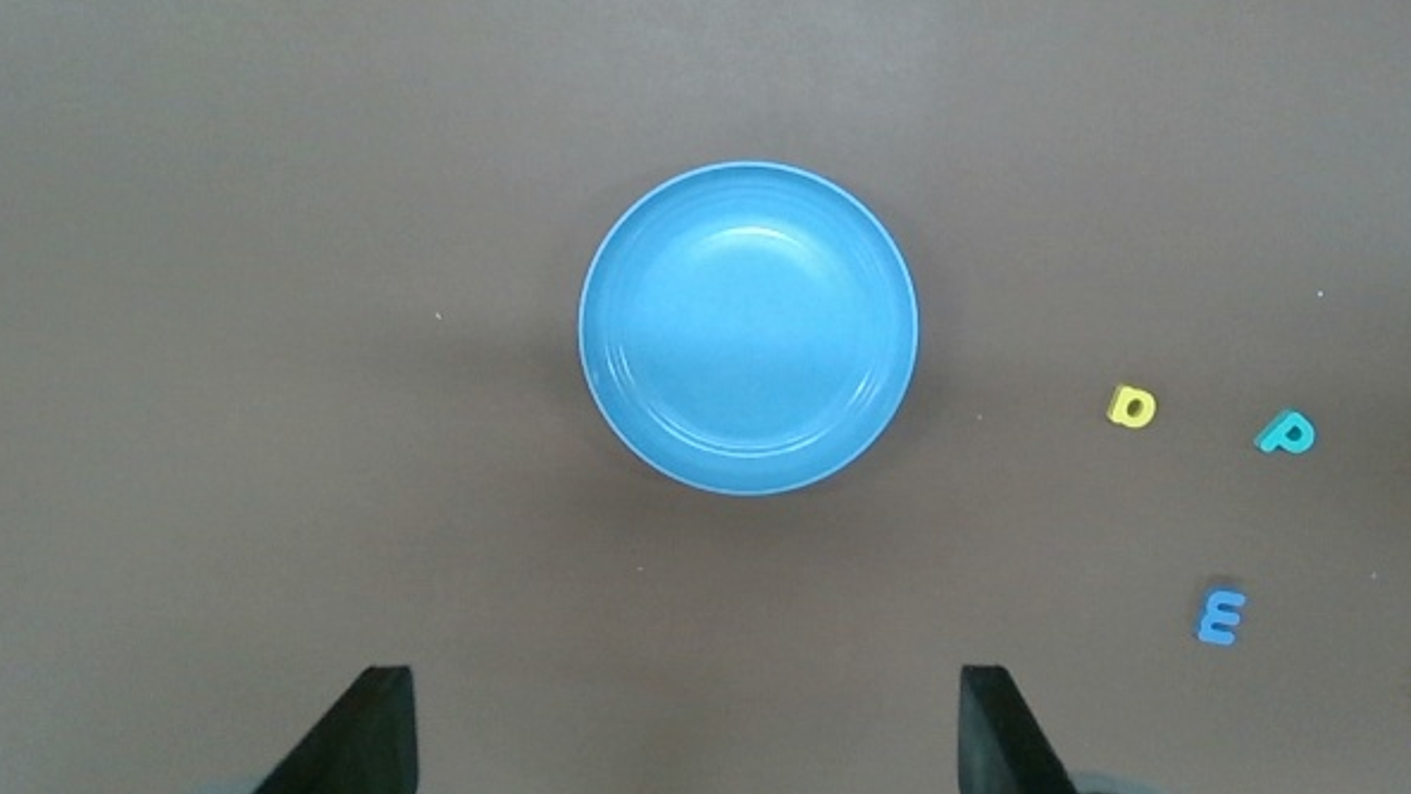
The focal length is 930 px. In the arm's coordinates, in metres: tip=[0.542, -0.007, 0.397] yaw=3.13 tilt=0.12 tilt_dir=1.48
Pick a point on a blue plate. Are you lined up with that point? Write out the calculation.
Blue plate: at (749, 296)
Where the gripper would land: (737, 301)
Offset right in the image ≈ 0.008 m
Offset up in the image ≈ 0.002 m
Image right, in the arm's axes = (cos(yaw), sin(yaw)) = (cos(3.13), sin(3.13)) = (-1.000, 0.012)
Image up, in the arm's axes = (-sin(yaw), cos(yaw)) = (-0.012, -1.000)
Move = offset right × image right + offset up × image up = 0.008 × (-1.000, 0.012) + 0.002 × (-0.012, -1.000) = (-0.008, -0.002) m
New position = tip + move = (0.542, -0.007) + (-0.008, -0.002) = (0.534, -0.009) m
Length of the move = √((-0.008)² + (-0.002)²) = 0.008 m
Lined up (within 0.02 m)? 0.008 < 0.02, so yes
